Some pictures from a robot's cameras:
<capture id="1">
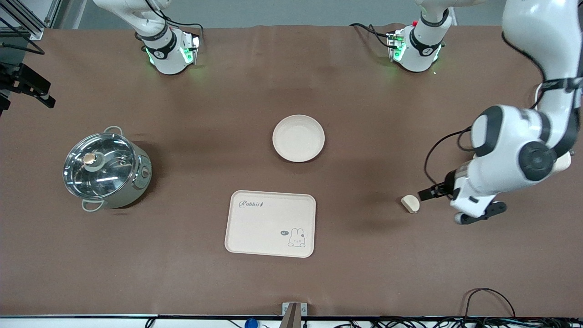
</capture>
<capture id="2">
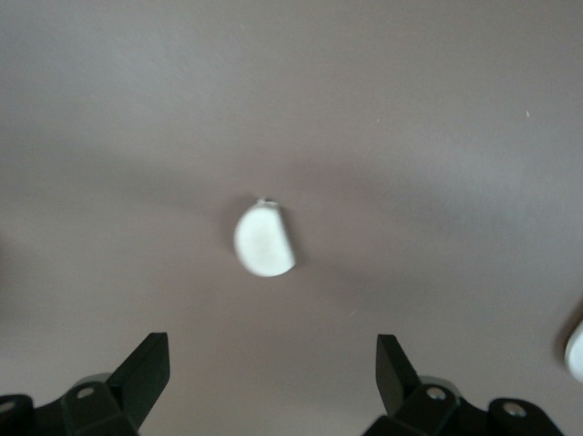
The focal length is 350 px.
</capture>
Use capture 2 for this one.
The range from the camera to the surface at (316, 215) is 0.34 m.
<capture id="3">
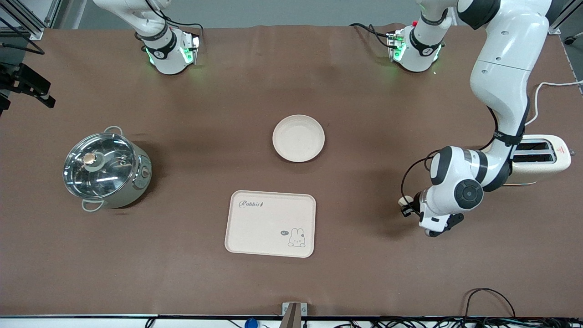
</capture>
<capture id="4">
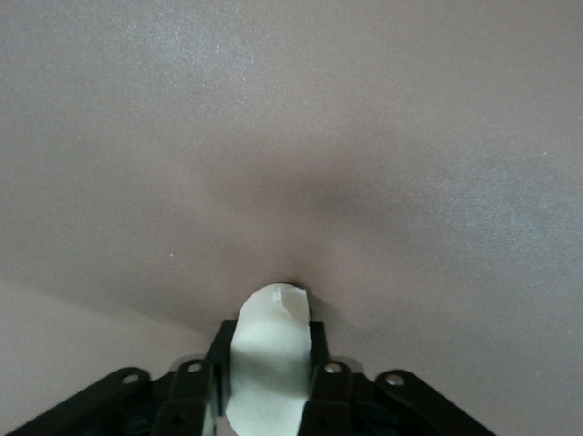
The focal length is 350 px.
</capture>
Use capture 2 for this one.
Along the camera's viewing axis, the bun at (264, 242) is 0.31 m out.
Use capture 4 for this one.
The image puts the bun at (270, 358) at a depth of 0.13 m.
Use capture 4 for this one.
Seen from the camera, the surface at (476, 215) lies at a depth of 0.15 m.
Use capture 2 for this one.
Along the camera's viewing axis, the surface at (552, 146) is 0.33 m out.
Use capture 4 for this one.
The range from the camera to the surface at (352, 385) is 0.11 m.
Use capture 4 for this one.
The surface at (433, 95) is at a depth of 0.13 m.
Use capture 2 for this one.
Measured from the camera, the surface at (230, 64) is 0.30 m away.
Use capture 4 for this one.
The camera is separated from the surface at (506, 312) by 0.16 m.
